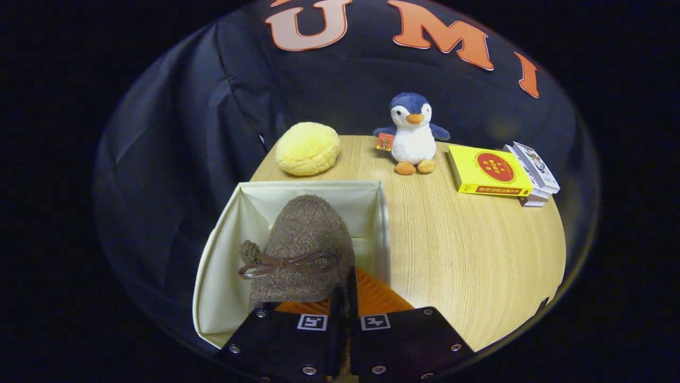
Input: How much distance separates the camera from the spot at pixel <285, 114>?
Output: 68.5cm
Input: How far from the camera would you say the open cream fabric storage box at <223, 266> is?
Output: 17.4cm
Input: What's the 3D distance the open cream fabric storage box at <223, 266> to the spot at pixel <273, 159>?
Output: 43.0cm
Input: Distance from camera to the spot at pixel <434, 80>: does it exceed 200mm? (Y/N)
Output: Y
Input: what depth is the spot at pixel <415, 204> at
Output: 36.9cm
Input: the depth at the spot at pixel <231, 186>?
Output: 78.5cm
